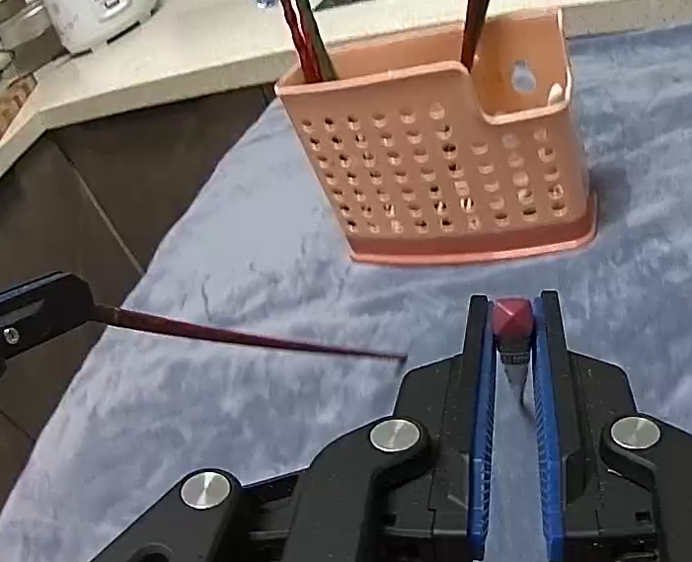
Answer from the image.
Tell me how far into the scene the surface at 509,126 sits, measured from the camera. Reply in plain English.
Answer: The surface at 509,126 appears at a camera distance of 335 mm.
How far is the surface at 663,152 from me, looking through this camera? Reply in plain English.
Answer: Along the camera's viewing axis, the surface at 663,152 is 401 mm out.
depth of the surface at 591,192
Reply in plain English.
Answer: The surface at 591,192 has a depth from the camera of 404 mm.
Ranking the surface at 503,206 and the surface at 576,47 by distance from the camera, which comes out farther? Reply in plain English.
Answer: Out of the surface at 503,206 and the surface at 576,47, the one further from the camera is the surface at 576,47.
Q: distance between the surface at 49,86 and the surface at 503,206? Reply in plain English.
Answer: Between the surface at 49,86 and the surface at 503,206, the distance is 1062 mm.
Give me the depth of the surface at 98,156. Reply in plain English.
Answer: The z-distance from the camera to the surface at 98,156 is 1038 mm.
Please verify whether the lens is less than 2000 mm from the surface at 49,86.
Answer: Yes
